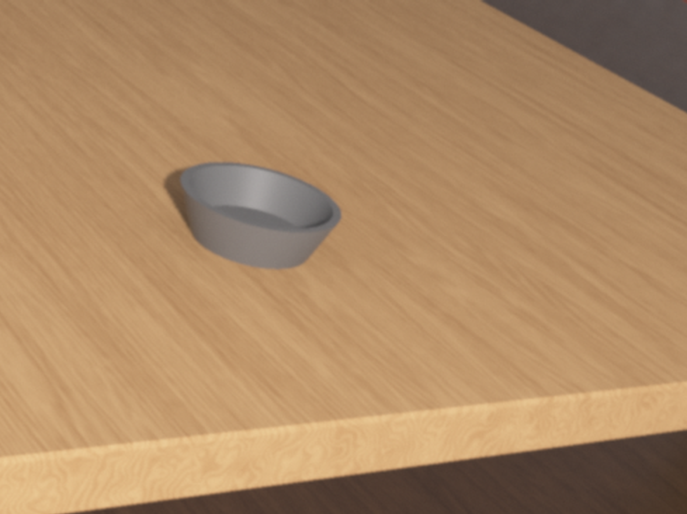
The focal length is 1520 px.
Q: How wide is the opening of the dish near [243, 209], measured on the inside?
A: ~76 millimeters
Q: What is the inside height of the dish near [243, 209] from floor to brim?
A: ~19 millimeters
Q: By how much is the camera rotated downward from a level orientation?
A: ~22 deg
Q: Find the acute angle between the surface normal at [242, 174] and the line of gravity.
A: ~66 deg
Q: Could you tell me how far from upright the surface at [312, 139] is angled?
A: ~90 deg
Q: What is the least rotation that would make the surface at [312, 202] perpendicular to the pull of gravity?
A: ~67 deg
